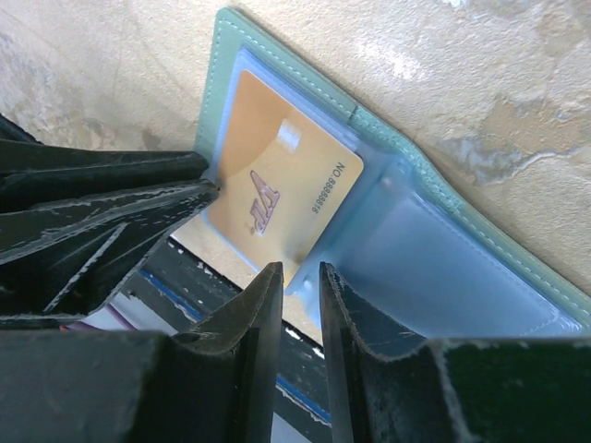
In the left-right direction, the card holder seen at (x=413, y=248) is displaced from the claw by four centimetres to the right.
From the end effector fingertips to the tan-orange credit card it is four centimetres.
